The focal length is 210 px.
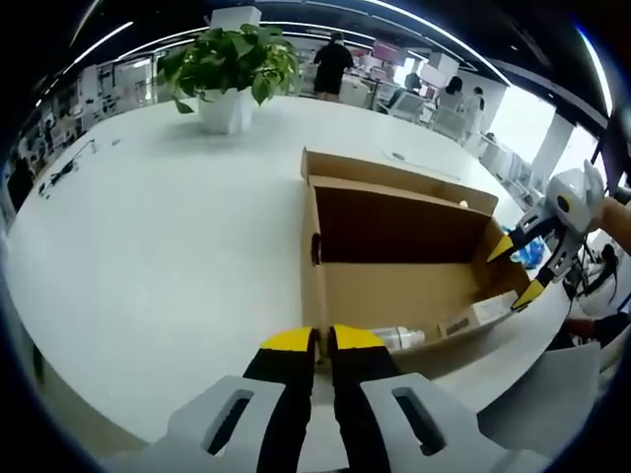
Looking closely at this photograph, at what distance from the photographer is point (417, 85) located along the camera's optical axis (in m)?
1.804

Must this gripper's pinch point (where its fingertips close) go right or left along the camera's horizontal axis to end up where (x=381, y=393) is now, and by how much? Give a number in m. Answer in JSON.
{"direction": "right", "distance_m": 0.022}

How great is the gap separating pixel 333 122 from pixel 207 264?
0.618 meters

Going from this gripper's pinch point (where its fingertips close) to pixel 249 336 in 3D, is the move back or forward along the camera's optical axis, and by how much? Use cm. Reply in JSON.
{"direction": "forward", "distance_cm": 4.8}

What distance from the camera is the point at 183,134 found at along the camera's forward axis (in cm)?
43.3

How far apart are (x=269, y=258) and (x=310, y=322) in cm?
11.7

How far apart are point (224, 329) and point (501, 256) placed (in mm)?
341

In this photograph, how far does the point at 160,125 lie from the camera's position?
0.479 metres

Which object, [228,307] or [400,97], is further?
[400,97]

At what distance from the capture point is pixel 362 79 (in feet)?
9.396

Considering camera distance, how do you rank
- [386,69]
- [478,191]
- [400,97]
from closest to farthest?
[478,191], [400,97], [386,69]

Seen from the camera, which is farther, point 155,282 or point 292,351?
point 155,282

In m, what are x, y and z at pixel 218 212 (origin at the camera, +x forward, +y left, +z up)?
(0.269, 0.149, 0.032)

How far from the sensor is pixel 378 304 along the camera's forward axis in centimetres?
22.0

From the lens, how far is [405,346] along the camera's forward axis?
0.532ft

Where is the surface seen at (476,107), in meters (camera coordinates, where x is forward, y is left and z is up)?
(2.116, -2.394, 1.978)

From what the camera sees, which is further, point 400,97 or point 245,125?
point 400,97

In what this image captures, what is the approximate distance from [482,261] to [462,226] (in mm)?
81

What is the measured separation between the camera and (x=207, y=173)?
1.068ft

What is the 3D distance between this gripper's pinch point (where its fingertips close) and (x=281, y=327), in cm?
8.2

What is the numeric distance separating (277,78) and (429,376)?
2.046 feet

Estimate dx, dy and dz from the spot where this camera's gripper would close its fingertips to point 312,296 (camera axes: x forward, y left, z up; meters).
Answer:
(0.010, 0.005, 0.010)

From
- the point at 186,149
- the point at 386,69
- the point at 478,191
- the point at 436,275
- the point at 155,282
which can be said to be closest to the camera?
the point at 155,282

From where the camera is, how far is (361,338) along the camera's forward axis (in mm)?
91

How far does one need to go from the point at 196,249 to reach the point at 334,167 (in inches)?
9.81

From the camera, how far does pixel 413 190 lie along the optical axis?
0.380 meters

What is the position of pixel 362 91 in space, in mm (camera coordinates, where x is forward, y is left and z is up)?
(2460, -567, 2080)
